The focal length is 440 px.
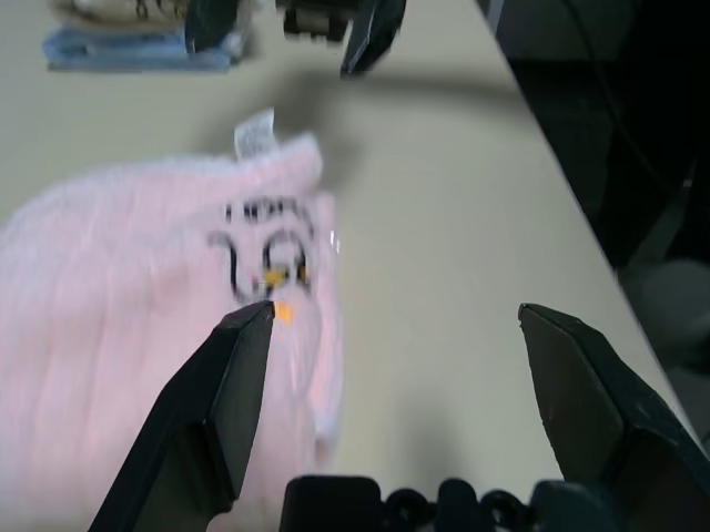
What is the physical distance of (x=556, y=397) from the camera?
99 millimetres

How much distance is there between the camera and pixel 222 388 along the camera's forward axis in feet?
0.264

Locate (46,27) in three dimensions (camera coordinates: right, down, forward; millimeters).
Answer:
(-339, -267, 479)

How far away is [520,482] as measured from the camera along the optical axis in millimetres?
168

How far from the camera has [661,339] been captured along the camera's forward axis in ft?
1.285

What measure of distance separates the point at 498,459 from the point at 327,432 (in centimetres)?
6.9

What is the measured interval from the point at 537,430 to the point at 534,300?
7.0 centimetres

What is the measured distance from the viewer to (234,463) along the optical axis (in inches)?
3.26

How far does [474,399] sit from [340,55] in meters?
0.368

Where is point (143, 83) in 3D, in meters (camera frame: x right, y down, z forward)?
(-0.190, -0.168, 0.392)

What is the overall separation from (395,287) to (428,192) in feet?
0.282

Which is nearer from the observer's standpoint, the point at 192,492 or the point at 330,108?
the point at 192,492

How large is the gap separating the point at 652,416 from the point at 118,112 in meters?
0.403

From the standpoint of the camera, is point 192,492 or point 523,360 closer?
point 192,492

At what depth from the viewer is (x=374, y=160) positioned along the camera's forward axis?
31.3 cm

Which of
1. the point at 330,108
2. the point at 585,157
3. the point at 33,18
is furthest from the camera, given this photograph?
the point at 585,157

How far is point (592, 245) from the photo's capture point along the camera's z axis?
0.254 meters

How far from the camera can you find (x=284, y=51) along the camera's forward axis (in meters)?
0.441

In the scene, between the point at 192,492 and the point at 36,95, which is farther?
the point at 36,95

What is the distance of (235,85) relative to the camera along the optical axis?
1.275ft

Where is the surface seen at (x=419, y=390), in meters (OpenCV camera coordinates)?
(0.029, 0.053, 0.194)

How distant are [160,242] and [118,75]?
319 millimetres

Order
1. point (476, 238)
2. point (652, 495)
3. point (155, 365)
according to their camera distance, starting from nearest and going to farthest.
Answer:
point (652, 495) → point (155, 365) → point (476, 238)
